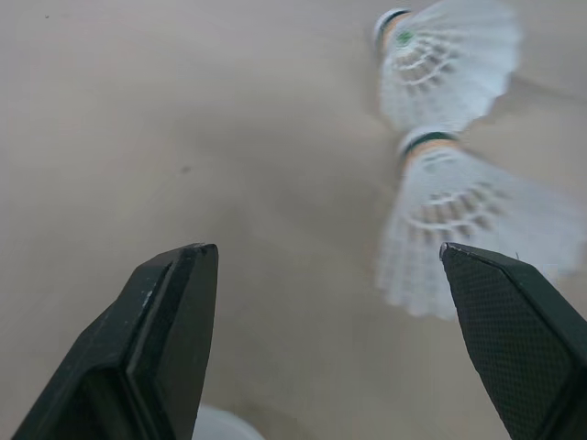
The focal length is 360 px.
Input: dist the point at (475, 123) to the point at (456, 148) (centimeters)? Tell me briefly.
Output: Roughly 4.0 centimetres in a straight line.
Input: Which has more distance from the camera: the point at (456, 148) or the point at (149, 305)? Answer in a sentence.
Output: The more distant is the point at (456, 148).
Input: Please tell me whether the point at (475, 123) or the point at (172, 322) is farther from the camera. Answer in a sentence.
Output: The point at (475, 123) is deeper.
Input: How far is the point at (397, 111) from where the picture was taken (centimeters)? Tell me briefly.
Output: About 18.8 centimetres from the camera.
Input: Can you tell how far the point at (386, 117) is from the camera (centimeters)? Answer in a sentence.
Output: I'd estimate 19.2 centimetres.
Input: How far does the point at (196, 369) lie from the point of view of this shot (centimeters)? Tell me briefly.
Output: Looks like 7.4 centimetres.
